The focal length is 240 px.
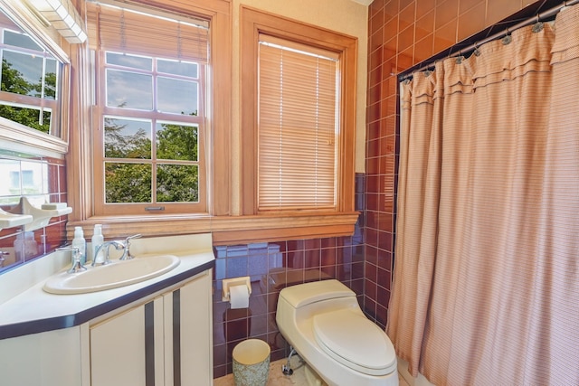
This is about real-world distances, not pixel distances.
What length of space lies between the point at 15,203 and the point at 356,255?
1.90 meters

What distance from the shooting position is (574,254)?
813mm

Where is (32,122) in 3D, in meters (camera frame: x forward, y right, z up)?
(0.97, -1.06, 0.29)

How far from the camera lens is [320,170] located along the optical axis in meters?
1.78

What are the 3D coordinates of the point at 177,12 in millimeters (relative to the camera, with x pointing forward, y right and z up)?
(1373, -649, 1050)

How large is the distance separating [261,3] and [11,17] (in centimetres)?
121

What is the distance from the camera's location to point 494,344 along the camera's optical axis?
3.38ft

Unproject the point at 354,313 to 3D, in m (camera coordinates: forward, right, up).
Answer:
(1.49, 0.41, -0.76)

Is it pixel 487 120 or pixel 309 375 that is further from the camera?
pixel 309 375

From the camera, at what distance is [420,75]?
1396 millimetres

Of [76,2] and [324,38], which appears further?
[324,38]

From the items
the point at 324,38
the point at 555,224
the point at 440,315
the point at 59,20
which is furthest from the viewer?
the point at 324,38

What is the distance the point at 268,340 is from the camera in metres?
1.64

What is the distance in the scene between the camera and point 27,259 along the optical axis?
938 mm

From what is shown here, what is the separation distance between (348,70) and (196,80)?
108 cm

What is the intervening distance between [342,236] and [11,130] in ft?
5.87

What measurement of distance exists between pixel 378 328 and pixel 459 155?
103 centimetres

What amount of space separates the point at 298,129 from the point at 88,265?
142 cm

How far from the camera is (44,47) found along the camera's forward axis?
101 centimetres

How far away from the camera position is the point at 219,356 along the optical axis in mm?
1514

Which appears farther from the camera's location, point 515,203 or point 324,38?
point 324,38

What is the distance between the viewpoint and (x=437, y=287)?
130cm

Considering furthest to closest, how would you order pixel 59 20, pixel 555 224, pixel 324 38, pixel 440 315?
pixel 324 38, pixel 440 315, pixel 59 20, pixel 555 224
